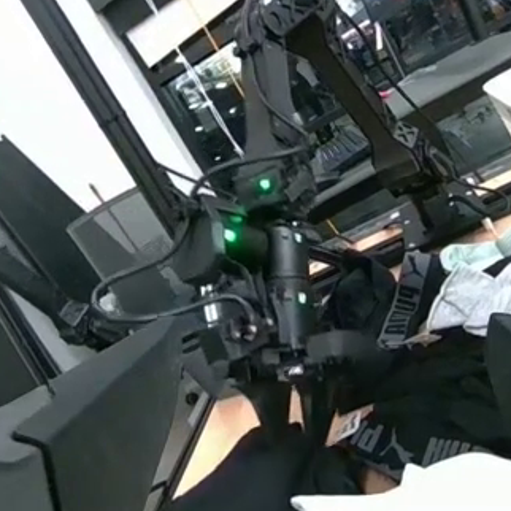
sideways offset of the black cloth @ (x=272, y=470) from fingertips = Left: 29 mm.
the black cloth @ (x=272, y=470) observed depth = 420 mm.
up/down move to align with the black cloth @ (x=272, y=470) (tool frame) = Down: 263 mm.
